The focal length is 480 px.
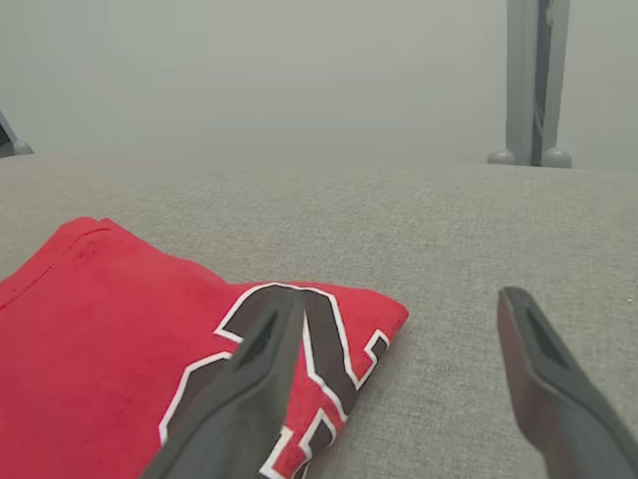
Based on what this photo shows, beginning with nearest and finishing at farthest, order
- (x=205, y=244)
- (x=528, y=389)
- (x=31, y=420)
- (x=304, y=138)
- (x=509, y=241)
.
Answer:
(x=528, y=389), (x=31, y=420), (x=509, y=241), (x=205, y=244), (x=304, y=138)

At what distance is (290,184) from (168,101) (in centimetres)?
53.8

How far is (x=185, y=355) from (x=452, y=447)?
0.360ft

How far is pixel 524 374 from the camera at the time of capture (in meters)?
0.081

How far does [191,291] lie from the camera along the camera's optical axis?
0.731 feet

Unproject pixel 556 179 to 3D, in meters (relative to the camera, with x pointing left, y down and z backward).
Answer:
(-0.173, -0.045, -0.333)

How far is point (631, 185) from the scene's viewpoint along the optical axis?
30.8 cm

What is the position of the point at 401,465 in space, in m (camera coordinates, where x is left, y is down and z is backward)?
(-0.031, 0.086, -0.177)

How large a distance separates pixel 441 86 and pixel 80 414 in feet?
1.869

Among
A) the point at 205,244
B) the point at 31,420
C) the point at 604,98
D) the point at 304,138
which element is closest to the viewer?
the point at 31,420

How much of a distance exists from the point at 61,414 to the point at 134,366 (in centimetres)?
3.2

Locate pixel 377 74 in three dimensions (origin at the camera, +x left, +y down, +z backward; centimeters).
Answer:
(-8.0, -22.4, -65.8)

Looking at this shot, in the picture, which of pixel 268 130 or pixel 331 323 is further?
pixel 268 130

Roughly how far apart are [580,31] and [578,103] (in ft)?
0.280

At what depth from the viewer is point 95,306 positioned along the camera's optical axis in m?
0.233

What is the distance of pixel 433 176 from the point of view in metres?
0.367

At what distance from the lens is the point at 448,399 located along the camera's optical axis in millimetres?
194

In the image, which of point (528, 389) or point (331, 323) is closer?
point (528, 389)

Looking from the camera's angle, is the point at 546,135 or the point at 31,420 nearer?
the point at 31,420

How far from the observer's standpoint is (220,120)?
0.826 m

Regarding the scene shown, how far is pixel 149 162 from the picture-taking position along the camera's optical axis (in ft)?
1.680

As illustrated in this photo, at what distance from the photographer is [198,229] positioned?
35.4cm

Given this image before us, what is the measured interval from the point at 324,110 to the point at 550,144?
327 millimetres
